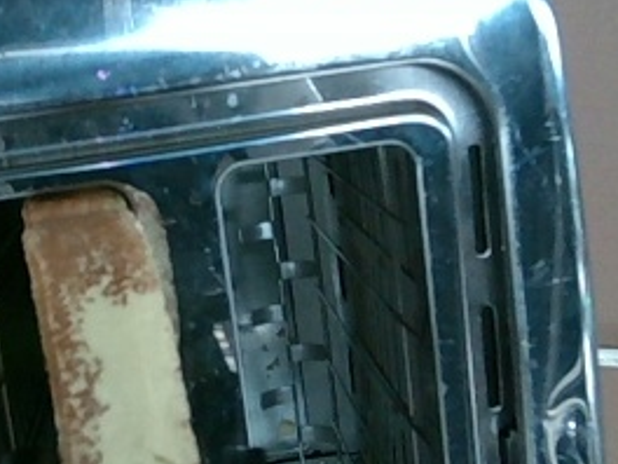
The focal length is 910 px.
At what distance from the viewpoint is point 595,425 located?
182mm

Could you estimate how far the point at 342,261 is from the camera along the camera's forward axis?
0.24m

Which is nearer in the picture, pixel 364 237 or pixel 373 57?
pixel 373 57

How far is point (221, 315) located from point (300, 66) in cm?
5.1

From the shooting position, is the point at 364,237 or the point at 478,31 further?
the point at 364,237

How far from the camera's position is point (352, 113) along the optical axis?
0.16 metres

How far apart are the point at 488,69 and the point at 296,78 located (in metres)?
0.03

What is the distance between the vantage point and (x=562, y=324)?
6.89 inches

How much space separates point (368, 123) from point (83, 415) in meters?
0.07

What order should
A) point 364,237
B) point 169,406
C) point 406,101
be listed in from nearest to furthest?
point 169,406, point 406,101, point 364,237

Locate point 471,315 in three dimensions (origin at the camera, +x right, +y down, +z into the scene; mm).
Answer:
(30, 15, 176)

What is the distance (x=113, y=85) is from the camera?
0.15 m

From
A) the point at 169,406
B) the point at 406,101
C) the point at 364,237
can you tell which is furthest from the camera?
the point at 364,237

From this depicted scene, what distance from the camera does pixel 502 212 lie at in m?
0.17

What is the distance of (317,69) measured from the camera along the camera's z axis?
0.16 metres

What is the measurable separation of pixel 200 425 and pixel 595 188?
23.8 cm

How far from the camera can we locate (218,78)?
15.8cm

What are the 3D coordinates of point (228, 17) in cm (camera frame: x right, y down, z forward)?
(-1.4, -3.7, 15.6)

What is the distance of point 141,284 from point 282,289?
12.0 centimetres

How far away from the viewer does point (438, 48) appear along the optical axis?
0.528ft

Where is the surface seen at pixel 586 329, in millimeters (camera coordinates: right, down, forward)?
(51, 18, 176)
